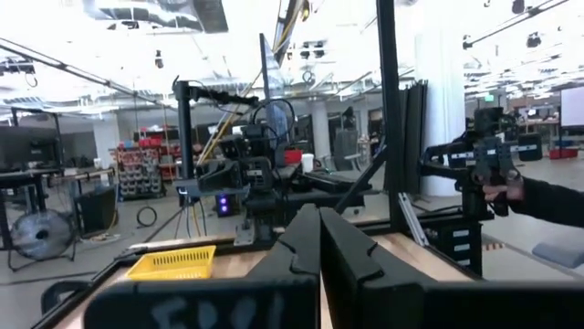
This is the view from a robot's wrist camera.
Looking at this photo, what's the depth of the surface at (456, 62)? roughly 3.32 metres
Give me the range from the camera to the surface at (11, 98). roughly 4.24 metres
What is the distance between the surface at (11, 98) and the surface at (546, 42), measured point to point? roughly 7.68 metres
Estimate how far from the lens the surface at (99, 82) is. roughly 4.32 metres
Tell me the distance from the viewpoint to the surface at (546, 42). roughly 4.12 metres
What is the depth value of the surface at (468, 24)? roughly 4.12 metres
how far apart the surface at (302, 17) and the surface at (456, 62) roughly 1.97 metres
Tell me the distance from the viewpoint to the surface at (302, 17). roughly 3.86 metres
